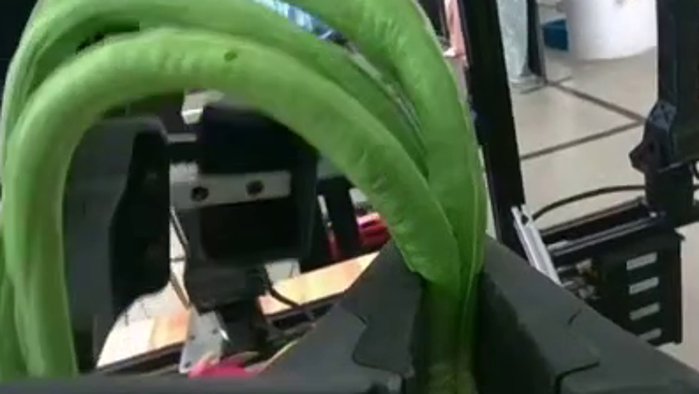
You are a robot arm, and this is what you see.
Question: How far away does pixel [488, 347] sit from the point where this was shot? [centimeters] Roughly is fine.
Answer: 9

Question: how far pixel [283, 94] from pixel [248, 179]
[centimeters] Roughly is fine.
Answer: 12

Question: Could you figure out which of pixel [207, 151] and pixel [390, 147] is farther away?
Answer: pixel [207, 151]

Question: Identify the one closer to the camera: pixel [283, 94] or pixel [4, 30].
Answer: pixel [283, 94]

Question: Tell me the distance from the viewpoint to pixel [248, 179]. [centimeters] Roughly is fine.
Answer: 21

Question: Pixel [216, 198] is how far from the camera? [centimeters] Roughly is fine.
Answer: 20

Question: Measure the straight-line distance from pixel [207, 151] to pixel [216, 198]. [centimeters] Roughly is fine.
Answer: 2

